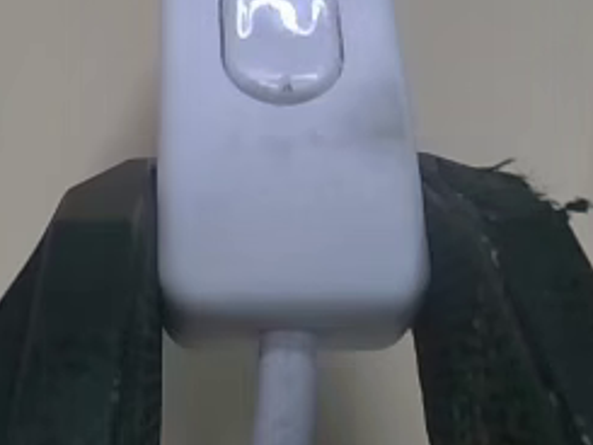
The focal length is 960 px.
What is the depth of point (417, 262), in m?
0.08
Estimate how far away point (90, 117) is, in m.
0.16
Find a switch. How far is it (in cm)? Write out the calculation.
Position in the image: (286, 100)
Edges: (161, 109), (405, 102)
Apparent size = √((405 - 161)² + (109 - 102)²) = 244 px
True size ≈ 2.2 cm
Depth = focal length · true size / apparent size = 960 · 2.2 / 244 = 8.7 cm
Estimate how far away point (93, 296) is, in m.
0.07
